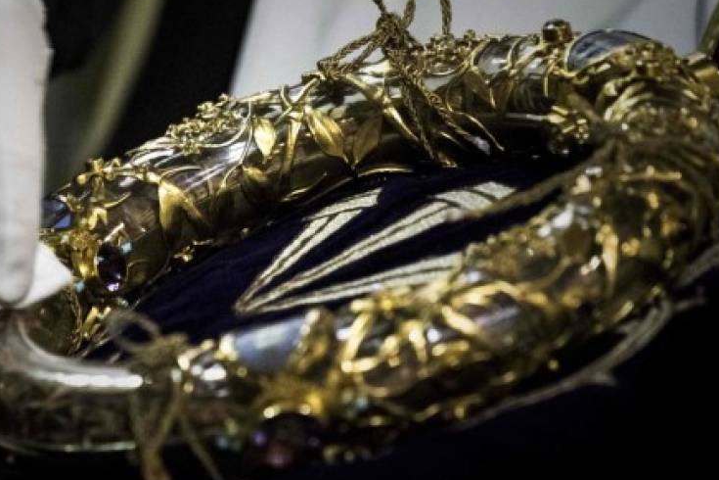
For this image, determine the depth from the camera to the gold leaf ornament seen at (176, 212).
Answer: 53.6 centimeters, roughly.
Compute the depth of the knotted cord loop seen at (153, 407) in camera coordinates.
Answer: Maybe 40.9 centimeters.
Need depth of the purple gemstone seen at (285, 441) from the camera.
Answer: Depth: 40.3 centimeters.
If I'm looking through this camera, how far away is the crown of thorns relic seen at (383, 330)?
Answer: Estimated at 40.7 centimeters.
